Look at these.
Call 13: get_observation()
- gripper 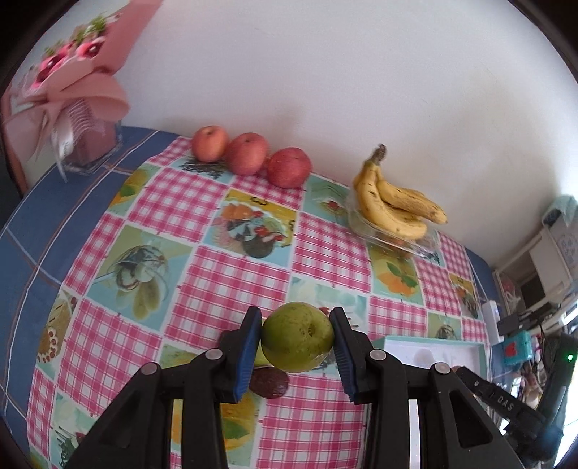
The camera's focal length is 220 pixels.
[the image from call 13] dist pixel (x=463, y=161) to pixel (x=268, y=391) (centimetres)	53.8
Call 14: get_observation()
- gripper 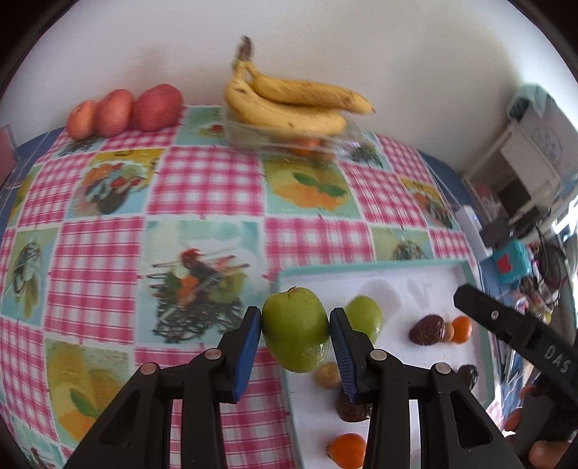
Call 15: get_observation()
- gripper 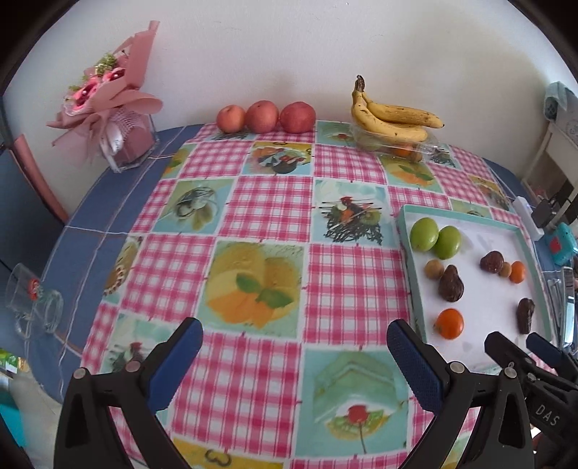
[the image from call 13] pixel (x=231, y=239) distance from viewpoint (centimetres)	27.6
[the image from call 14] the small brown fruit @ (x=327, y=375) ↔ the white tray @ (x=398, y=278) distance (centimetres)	14.1
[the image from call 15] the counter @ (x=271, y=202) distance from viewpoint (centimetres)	31.0
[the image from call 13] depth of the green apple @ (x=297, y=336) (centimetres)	9.2
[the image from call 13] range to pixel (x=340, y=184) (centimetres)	44.2
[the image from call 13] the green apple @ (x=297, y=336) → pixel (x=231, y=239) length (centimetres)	20.8
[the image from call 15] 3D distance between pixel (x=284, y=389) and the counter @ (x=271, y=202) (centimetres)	24.0
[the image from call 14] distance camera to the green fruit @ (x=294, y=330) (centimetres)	10.3
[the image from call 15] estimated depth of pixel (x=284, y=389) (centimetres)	18.2
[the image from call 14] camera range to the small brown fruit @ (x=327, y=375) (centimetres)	15.1
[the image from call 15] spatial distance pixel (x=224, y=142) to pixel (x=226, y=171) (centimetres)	10.5
